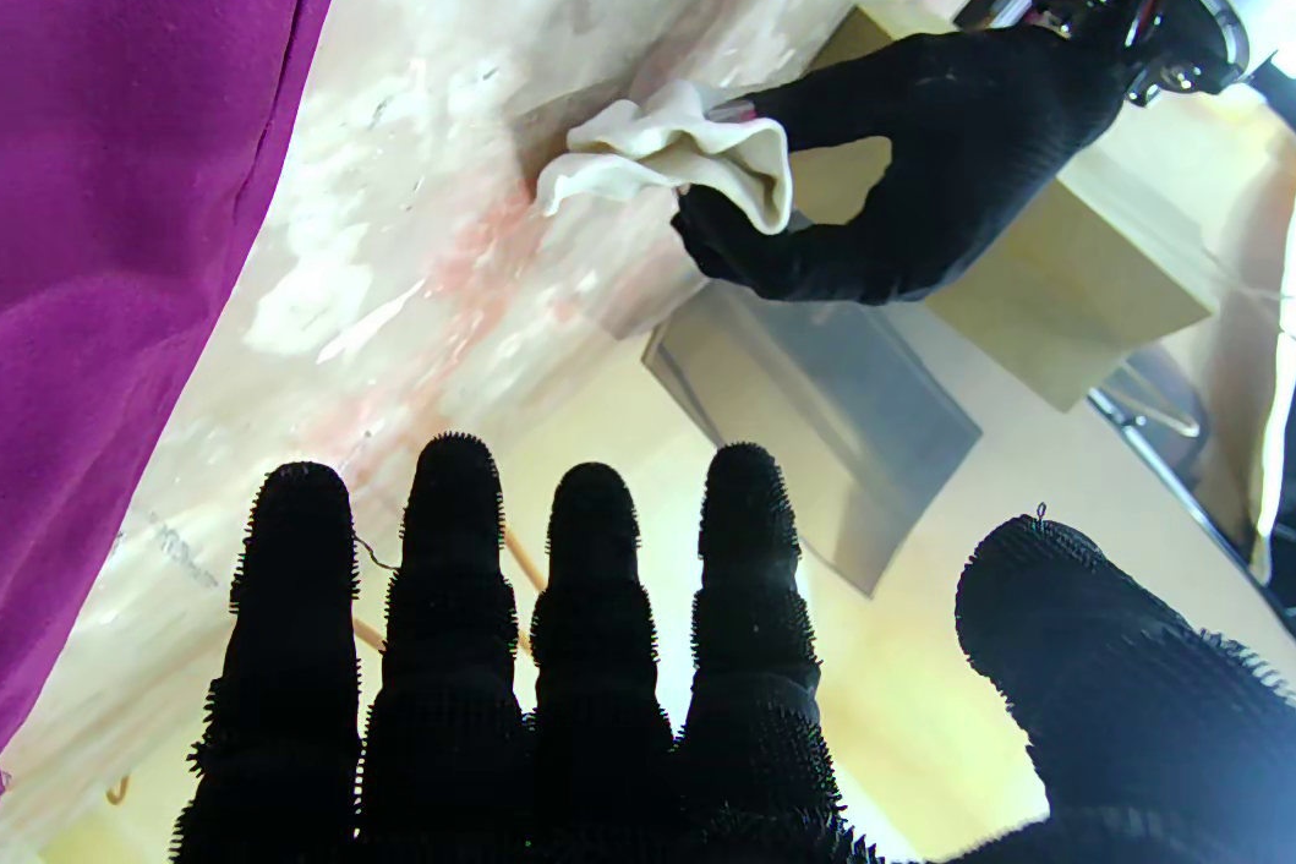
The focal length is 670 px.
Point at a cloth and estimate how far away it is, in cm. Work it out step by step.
Location: (646, 146)
Endpoints: (568, 143), (787, 163)
Size in pixels = √((787 - 568)² + (163 - 143)²) = 220 px
Actual size ≈ 7.4 cm
Depth = focal length × actual size / size in pixels = 670 × 7.4 / 220 = 22.5 cm
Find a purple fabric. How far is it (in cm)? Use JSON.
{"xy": [59, 115], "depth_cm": 9.7}
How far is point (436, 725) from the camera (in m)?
0.086
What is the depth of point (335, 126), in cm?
14.5
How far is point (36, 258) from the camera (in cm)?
11.0
